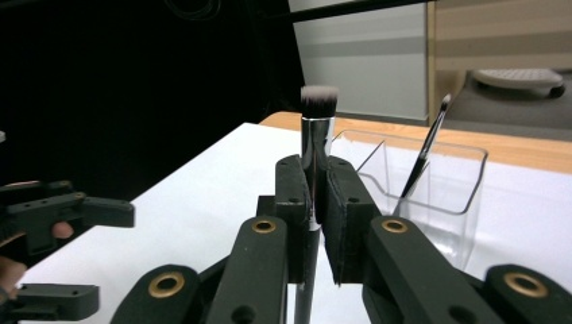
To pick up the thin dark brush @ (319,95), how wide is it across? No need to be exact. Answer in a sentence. Edge to edge, the thin dark brush @ (319,95) spans 1 cm.
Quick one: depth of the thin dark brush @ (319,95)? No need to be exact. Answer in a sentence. The depth of the thin dark brush @ (319,95) is 9 cm.
